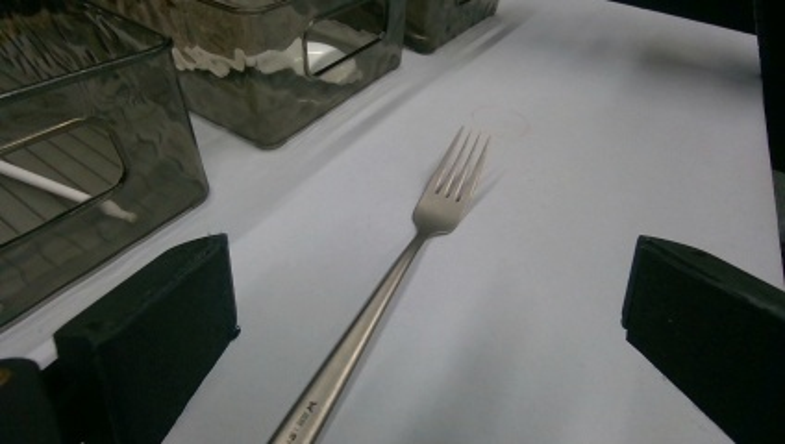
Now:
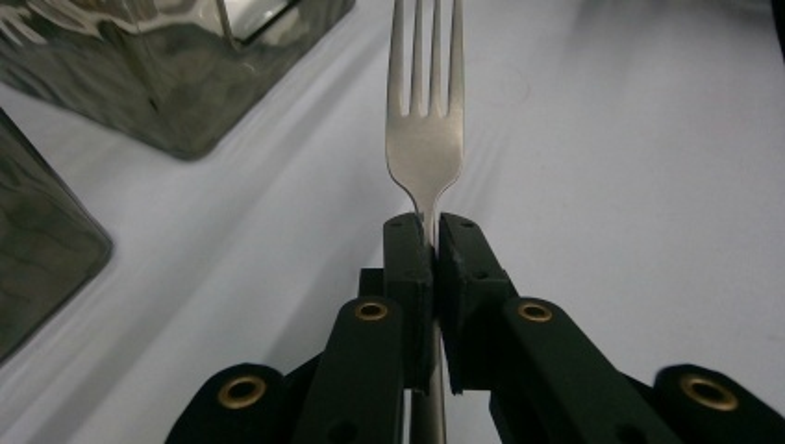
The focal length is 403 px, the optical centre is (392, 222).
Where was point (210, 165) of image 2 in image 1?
[279, 154]
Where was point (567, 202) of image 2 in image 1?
[543, 205]
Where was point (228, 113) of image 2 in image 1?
[297, 122]
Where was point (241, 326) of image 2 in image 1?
[283, 248]
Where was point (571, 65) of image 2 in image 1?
[566, 115]
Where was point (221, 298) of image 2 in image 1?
[272, 231]
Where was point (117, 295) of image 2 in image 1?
[206, 220]
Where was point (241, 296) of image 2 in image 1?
[286, 231]
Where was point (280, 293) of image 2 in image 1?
[313, 233]
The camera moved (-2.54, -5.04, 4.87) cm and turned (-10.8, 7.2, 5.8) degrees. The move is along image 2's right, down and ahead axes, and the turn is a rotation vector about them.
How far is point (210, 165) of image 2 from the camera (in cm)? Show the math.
In image 1: (279, 154)
Lens distortion: small
Corrected for the turn = (279, 154) rotated by (10.8, -7.2, -5.8) degrees = (203, 83)
Parallax in y = 83 - 165 = -82 px
Pixels from centre = 83 - 222 = -139 px
Depth = (focal length * move down - pixels from centre * move ahead) / parallax = (403 * (-5.04) - (-139) * 4.87) / (-82) = (-2031.12 - (-676.93)) / (-82) = -1354.19 / (-82) = 16.5 cm
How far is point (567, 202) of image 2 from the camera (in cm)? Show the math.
In image 1: (543, 205)
Lens distortion: small
Corrected for the turn = (543, 205) rotated by (10.8, -7.2, -5.8) degrees = (485, 117)
Parallax in y = 117 - 202 = -85 px
Pixels from centre = 117 - 222 = -105 px
Depth = (focal length * move down - pixels from centre * move ahead) / parallax = (403 * (-5.04) - (-105) * 4.87) / (-85) = (-2031.12 - (-511.35)) / (-85) = -1519.77 / (-85) = 17.9 cm
